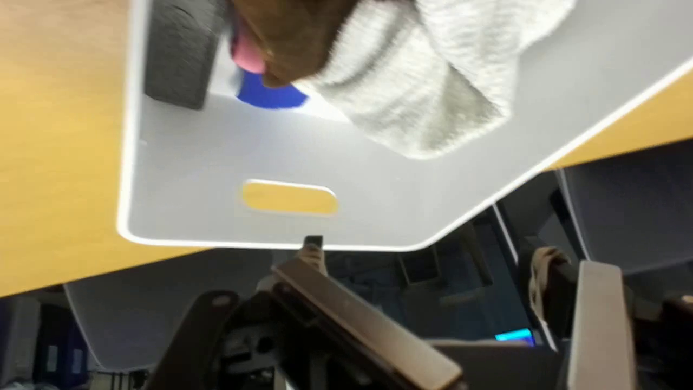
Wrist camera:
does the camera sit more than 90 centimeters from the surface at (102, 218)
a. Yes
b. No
b.
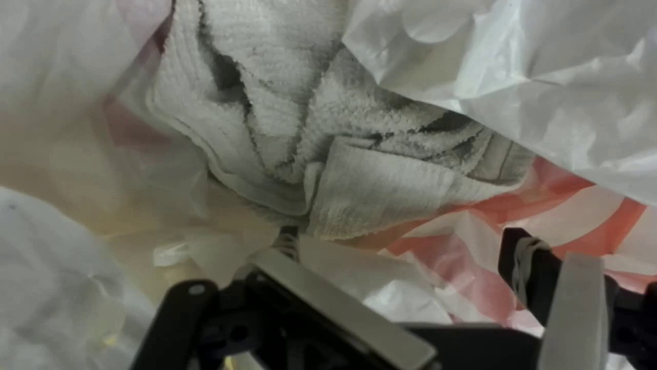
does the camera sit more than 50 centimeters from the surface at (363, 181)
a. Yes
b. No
b.
